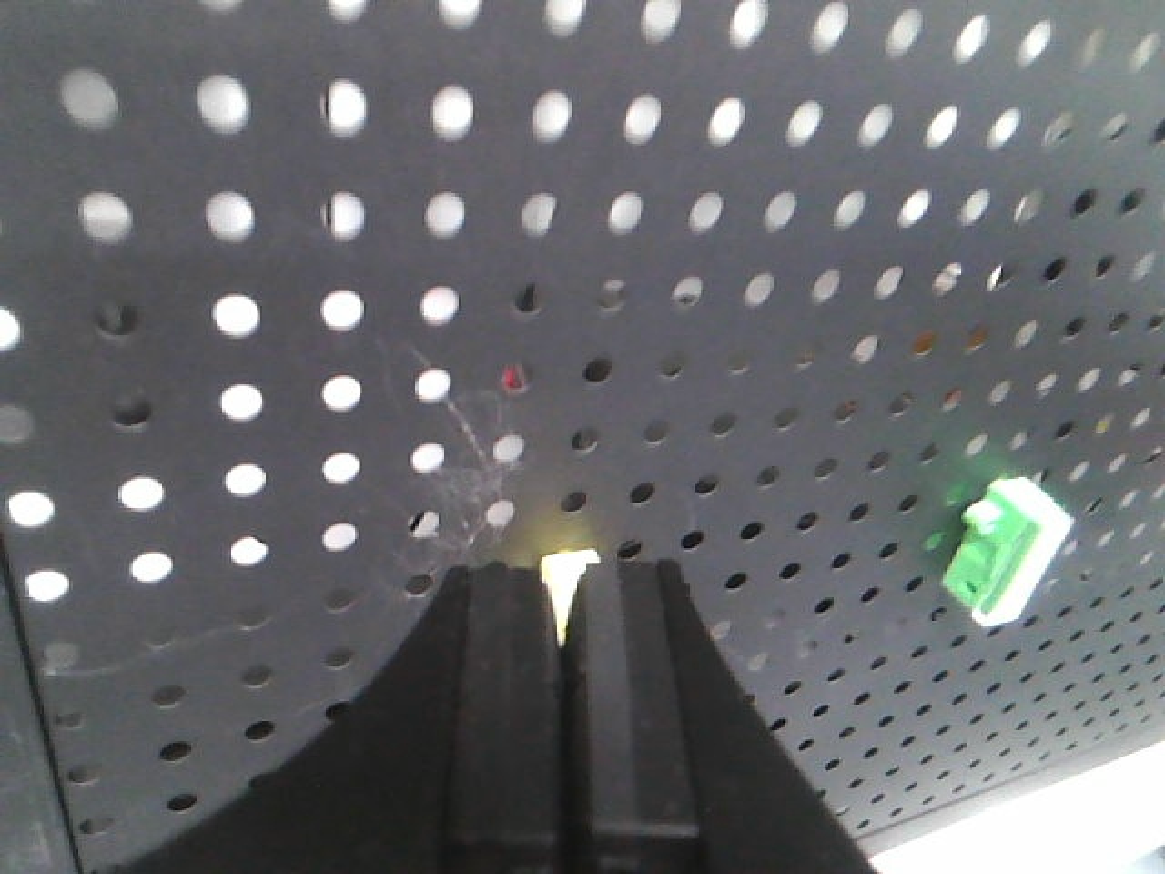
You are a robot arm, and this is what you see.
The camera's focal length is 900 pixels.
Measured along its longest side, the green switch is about 0.039 m.
